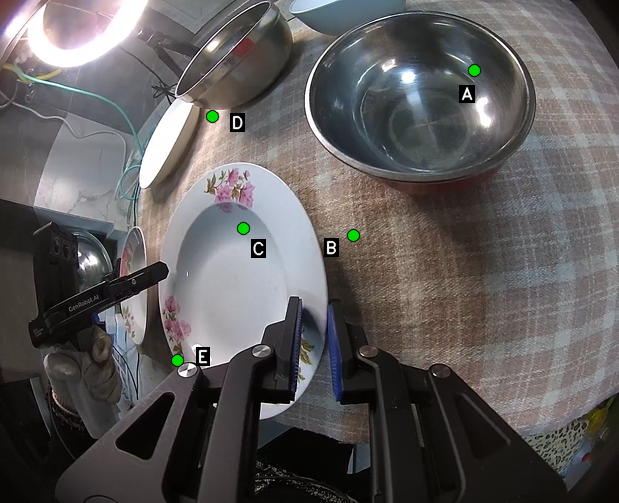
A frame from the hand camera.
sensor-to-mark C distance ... 0.180 m
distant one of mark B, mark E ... mark E
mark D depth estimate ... 0.267 m
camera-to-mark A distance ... 0.076 m
